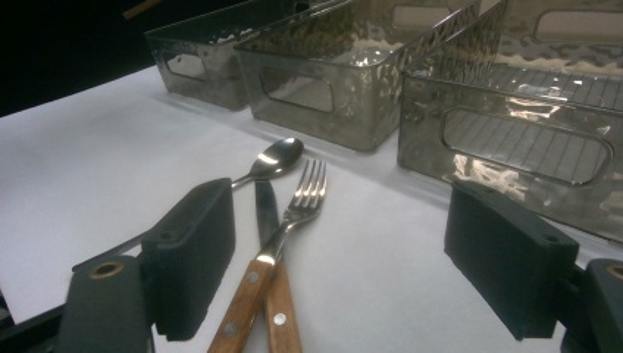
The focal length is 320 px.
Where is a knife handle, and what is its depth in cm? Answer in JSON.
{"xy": [284, 339], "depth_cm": 14.5}
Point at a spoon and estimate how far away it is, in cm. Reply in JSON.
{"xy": [278, 158], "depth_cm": 27.2}
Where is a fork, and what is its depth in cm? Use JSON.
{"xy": [303, 209], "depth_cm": 22.7}
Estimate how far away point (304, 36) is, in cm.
39.5
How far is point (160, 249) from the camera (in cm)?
6.1
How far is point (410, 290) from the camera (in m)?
0.173
